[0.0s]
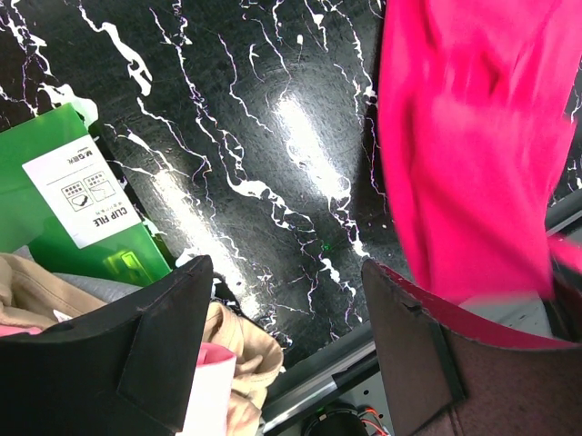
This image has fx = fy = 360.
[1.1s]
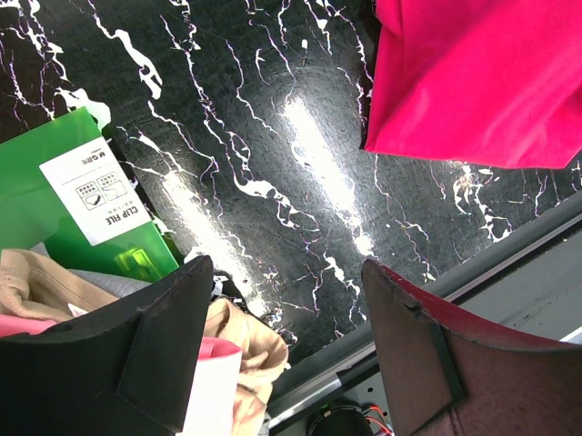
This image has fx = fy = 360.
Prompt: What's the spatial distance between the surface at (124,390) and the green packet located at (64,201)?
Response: 243 mm.

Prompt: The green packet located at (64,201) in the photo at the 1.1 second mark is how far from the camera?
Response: 265 mm.

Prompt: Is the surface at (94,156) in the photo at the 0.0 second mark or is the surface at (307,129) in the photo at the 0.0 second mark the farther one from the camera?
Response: The surface at (307,129) in the photo at the 0.0 second mark.

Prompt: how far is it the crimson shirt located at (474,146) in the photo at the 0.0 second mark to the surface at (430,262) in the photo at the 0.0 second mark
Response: 103 mm.

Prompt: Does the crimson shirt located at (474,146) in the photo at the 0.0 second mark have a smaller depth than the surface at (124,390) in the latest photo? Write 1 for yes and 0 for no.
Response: 0

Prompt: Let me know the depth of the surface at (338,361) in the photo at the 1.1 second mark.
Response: 383 mm.

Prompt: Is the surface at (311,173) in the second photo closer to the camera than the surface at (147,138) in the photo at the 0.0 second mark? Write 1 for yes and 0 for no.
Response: 0

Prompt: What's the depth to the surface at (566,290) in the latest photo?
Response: 398 mm.

